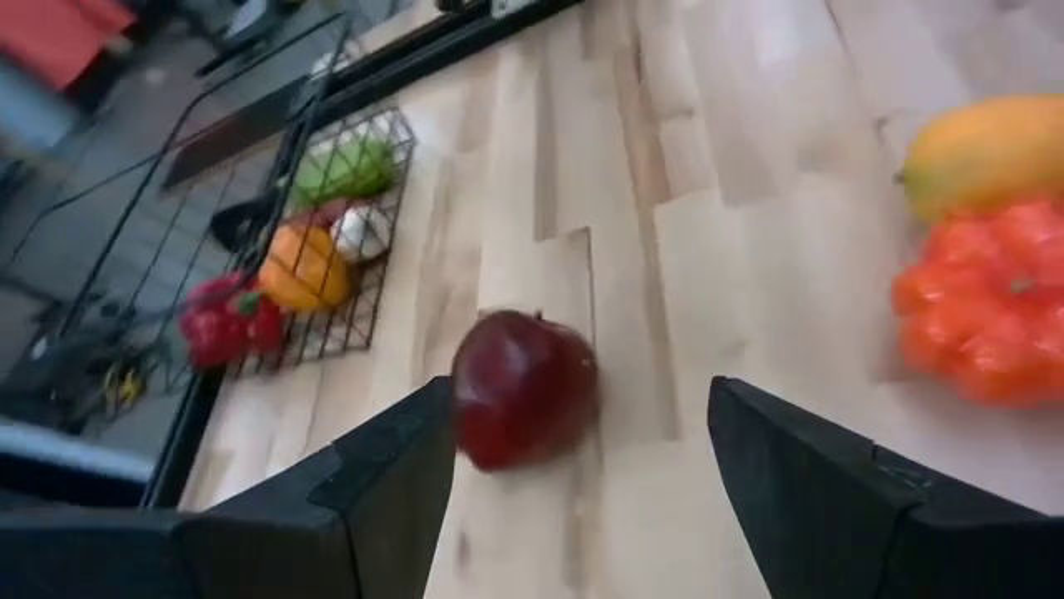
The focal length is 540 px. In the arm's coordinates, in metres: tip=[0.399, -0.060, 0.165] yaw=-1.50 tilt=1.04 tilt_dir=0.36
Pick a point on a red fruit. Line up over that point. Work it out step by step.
Red fruit: at (522, 366)
Spot straight below the gripper: (730, 555)
Error right in the picture ≈ -0.068 m
Error up in the picture ≈ 0.076 m
Picture right, in the arm's axes = (cos(yaw), sin(yaw)) = (cos(-1.50), sin(-1.50)) = (0.071, -0.997)
Picture up, in the arm's axes = (-sin(yaw), cos(yaw)) = (0.997, 0.071)
Move = error right × picture right + error up × picture up = -0.068 × (0.071, -0.997) + 0.076 × (0.997, 0.071) = (0.071, 0.073) m
New position = tip + move = (0.399, -0.060) + (0.071, 0.073) = (0.470, 0.013) m
Length of the move = √(0.071² + 0.073²) = 0.102 m
Already lined up (within 0.02 m)? 0.102 ≥ 0.02, so no
